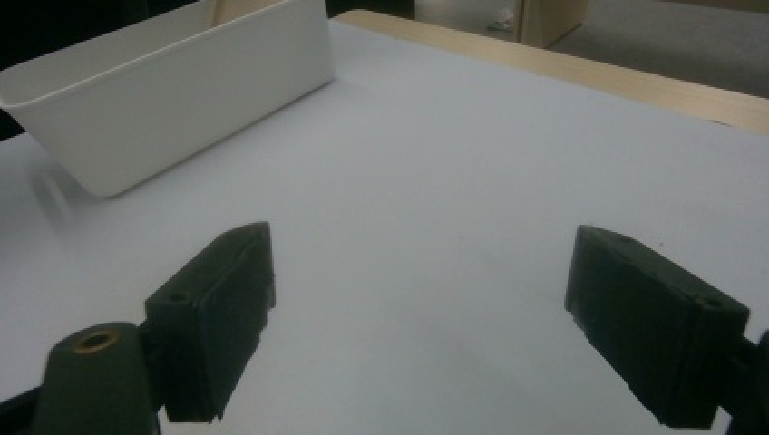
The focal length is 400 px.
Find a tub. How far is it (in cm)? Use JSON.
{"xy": [171, 100], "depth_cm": 32.1}
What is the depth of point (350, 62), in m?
0.46
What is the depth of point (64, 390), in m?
0.05
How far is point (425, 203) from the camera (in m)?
0.28
